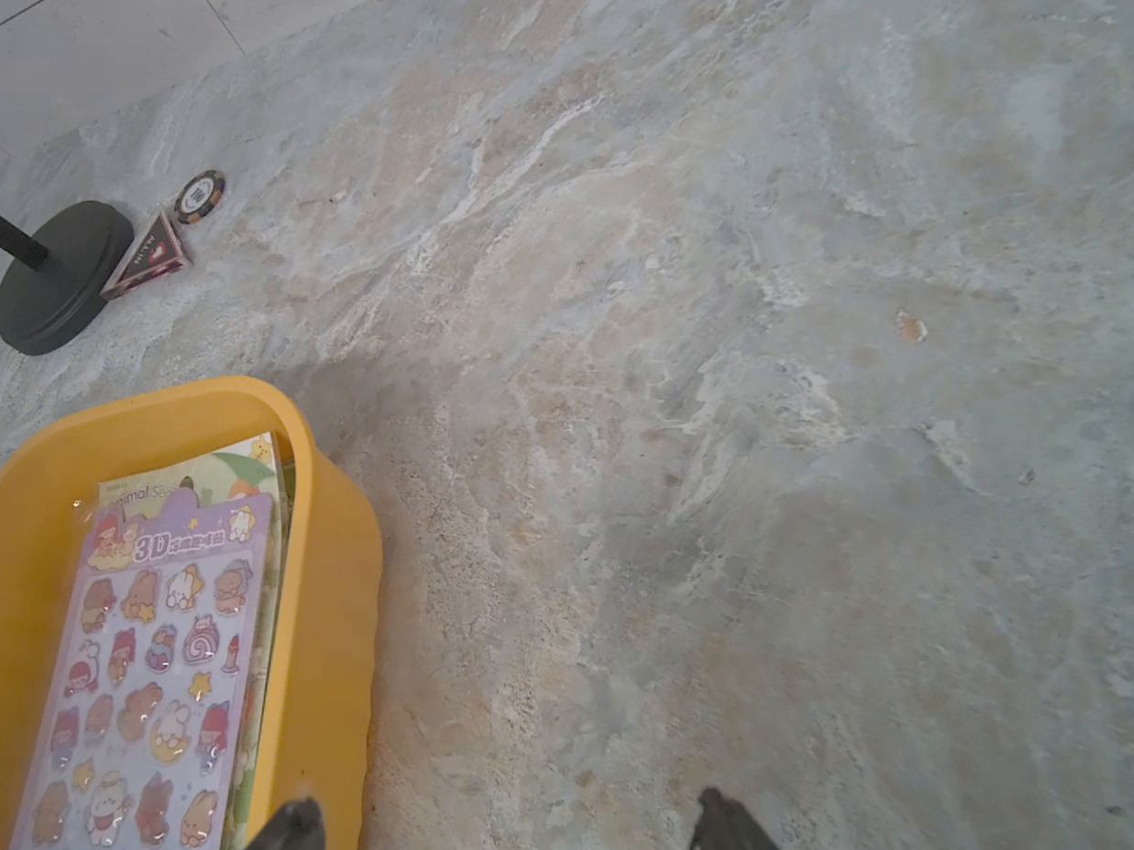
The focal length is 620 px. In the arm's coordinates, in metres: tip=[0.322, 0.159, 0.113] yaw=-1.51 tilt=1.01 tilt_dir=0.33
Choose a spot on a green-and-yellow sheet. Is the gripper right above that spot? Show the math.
Green-and-yellow sheet: at (217, 466)
Spot straight below the gripper: (647, 821)
Offset right in the image ≈ -0.157 m
Offset up in the image ≈ 0.119 m
Image right, in the arm's axes = (cos(yaw), sin(yaw)) = (cos(-1.51), sin(-1.51)) = (0.061, -0.998)
Image up, in the arm's axes = (-sin(yaw), cos(yaw)) = (0.998, 0.061)
Move = offset right × image right + offset up × image up = -0.157 × (0.061, -0.998) + 0.119 × (0.998, 0.061) = (0.109, 0.164) m
Goal = tip + move = (0.322, 0.159) + (0.109, 0.164) = (0.431, 0.323) m
Distance to move = √(0.109² + 0.164²) = 0.197 m
Lined up (within 0.02 m)? 0.197 ≥ 0.02, so no
